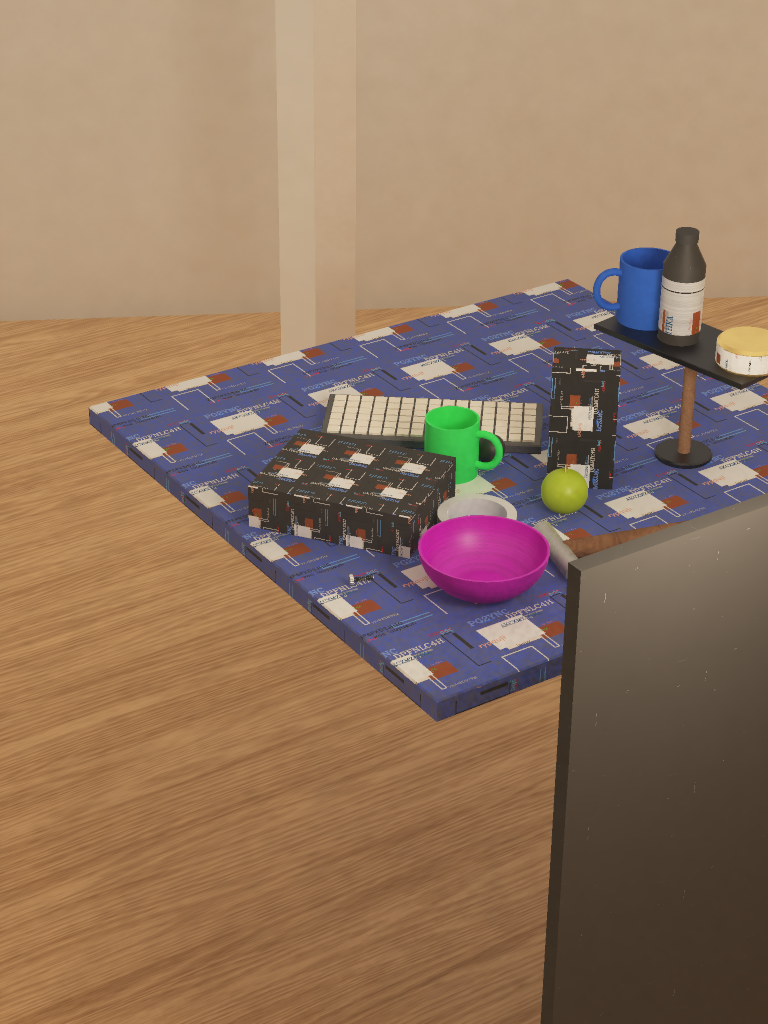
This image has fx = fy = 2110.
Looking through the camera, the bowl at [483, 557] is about 2.60 m away.
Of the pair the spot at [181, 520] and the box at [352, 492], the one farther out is the spot at [181, 520].
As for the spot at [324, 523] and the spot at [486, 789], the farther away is the spot at [486, 789].
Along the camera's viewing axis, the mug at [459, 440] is 2.75 m out.
